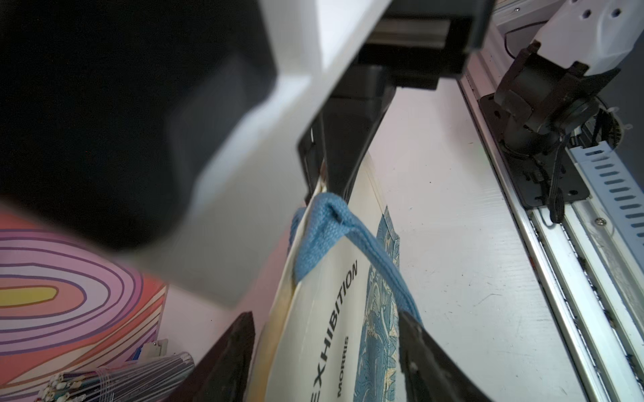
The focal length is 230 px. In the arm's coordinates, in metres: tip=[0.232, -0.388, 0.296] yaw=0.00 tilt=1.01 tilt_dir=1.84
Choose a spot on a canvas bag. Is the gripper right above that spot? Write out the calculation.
Canvas bag: at (316, 357)
Spot straight below the gripper: (400, 324)
Error right in the image ~ -0.013 m
Error up in the image ~ -0.014 m
Image right, in the arm's axes = (cos(yaw), sin(yaw)) = (cos(0.00), sin(0.00)) = (1.000, 0.000)
Image up, in the arm's axes = (-sin(yaw), cos(yaw)) = (0.000, 1.000)
Move = error right * image right + error up * image up = -0.013 * (1.000, 0.000) + (-0.014) * (0.000, 1.000) = (-0.013, -0.014) m
New position = tip + move = (0.232, -0.388) + (-0.013, -0.014) = (0.219, -0.402) m
Length of the move = sqrt((-0.013)**2 + (-0.014)**2) = 0.019 m
Lined up (within 0.02 m)? 0.019 < 0.02, so yes
